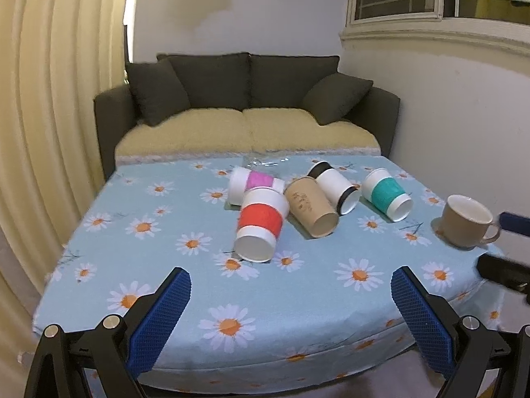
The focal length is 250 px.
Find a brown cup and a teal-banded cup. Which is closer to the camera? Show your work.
Brown cup: pixel (310, 207), depth ≈ 37.8 cm
Teal-banded cup: pixel (380, 189), depth ≈ 44.9 cm
Compare the depths: 37.8 < 44.9
Closer: brown cup
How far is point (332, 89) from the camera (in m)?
1.158
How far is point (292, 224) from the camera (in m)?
0.419
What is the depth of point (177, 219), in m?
0.397
